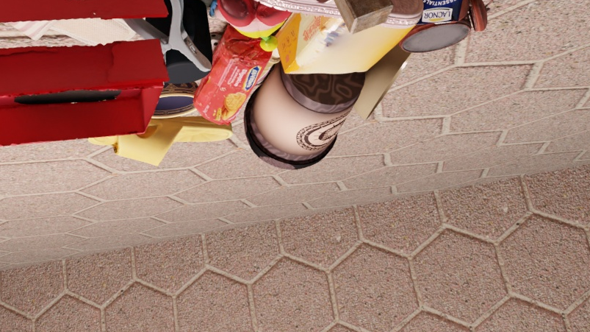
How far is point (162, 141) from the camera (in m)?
1.152
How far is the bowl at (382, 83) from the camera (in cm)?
113.9
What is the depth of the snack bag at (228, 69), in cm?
101.4
